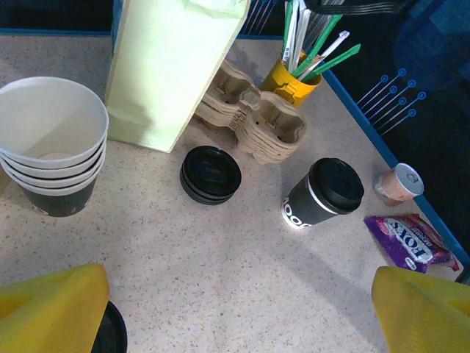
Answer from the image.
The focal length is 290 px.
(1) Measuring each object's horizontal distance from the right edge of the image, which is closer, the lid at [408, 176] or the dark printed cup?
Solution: The lid
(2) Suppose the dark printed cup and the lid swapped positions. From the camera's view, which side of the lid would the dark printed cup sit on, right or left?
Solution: Right
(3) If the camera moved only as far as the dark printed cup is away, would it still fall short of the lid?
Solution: Yes
